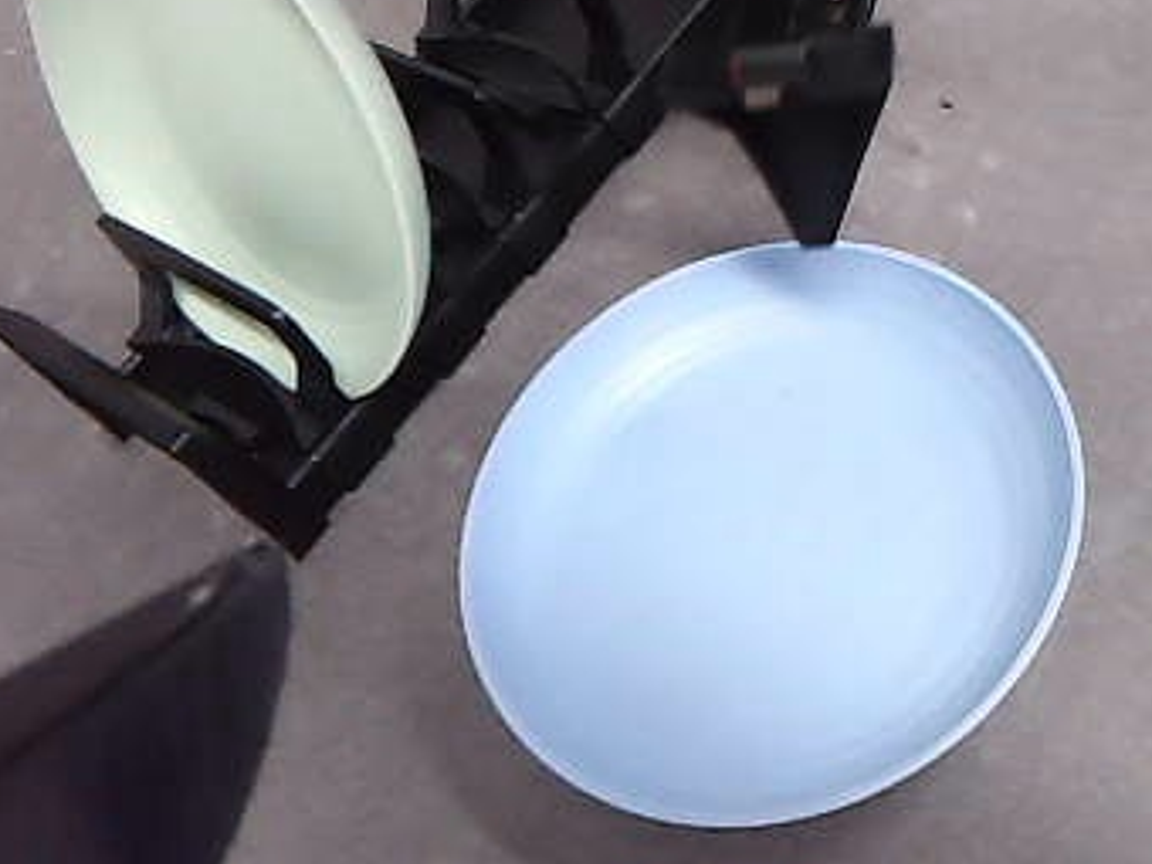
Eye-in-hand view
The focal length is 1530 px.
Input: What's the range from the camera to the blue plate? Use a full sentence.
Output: The blue plate appears at a camera distance of 501 mm.
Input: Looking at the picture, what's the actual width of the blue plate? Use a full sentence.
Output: Measured across, the blue plate comes to 199 mm.
